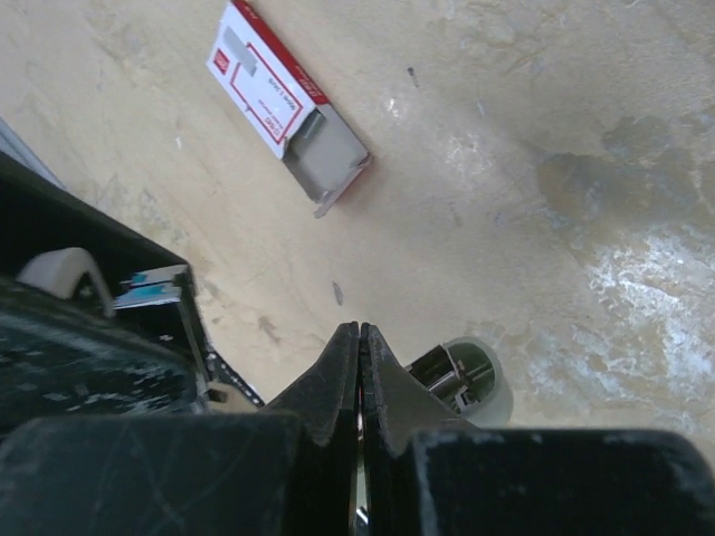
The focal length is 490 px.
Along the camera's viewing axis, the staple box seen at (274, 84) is 23 centimeters out.
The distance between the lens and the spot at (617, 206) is 17 centimeters.
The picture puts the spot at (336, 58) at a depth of 22 centimeters.
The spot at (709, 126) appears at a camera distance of 15 centimeters.
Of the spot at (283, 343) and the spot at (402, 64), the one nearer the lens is the spot at (402, 64).
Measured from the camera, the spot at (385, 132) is 22 centimeters away.
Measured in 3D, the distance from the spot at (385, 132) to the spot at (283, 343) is 17 centimeters.
